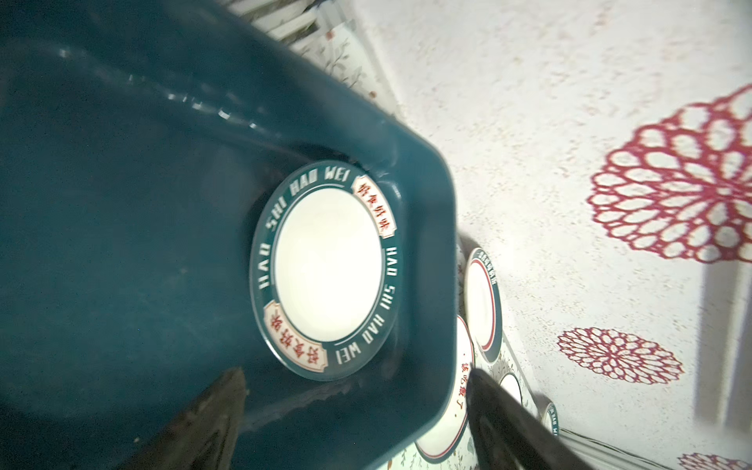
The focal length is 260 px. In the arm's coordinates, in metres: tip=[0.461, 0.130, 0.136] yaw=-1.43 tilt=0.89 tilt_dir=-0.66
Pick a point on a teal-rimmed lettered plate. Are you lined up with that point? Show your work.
Teal-rimmed lettered plate: at (327, 247)
Spot straight below the gripper: (231, 323)
Offset right in the picture ≈ 0.077 m
Offset up in the picture ≈ 0.054 m
Picture right, in the arm's axes = (cos(yaw), sin(yaw)) = (cos(-1.43), sin(-1.43)) = (0.140, -0.990)
Picture up, in the arm's axes = (-sin(yaw), cos(yaw)) = (0.990, 0.140)
Move = offset right × picture right + offset up × picture up = 0.077 × (0.140, -0.990) + 0.054 × (0.990, 0.140) = (0.064, -0.069) m
Goal = tip + move = (0.461, 0.130) + (0.064, -0.069) = (0.525, 0.061) m
Length of the move = √(0.064² + (-0.069)²) = 0.094 m
Lined up (within 0.02 m)? 0.094 ≥ 0.02, so no
